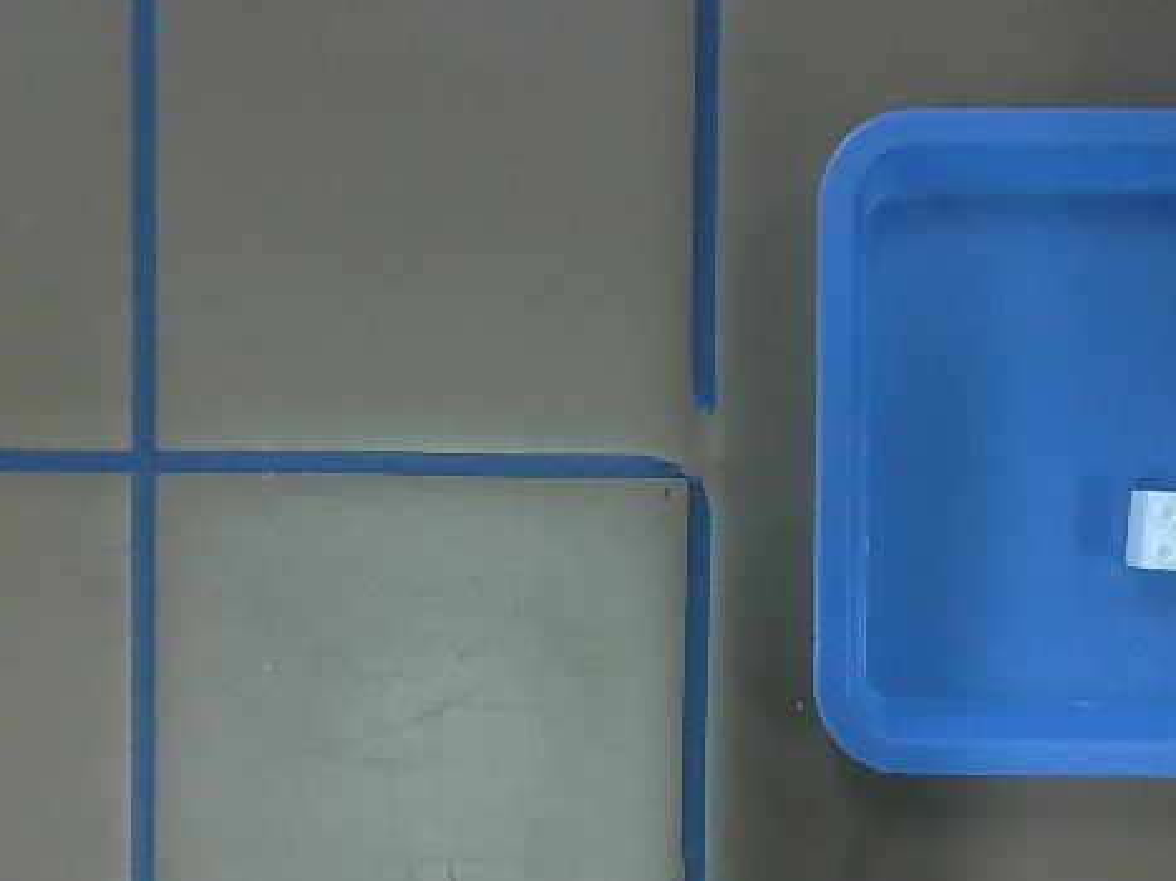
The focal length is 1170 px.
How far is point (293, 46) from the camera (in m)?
0.503
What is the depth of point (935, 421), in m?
0.500
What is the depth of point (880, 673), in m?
0.505
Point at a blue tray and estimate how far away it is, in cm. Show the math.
Location: (1081, 308)
Endpoints: (1143, 112), (1143, 774)
Size in pixels = 774 - 112 = 662 px
Physical size ~ 26.5 cm
Depth = focal length * physical size / size in pixels = 1170 * 26.5 / 662 = 46.8 cm
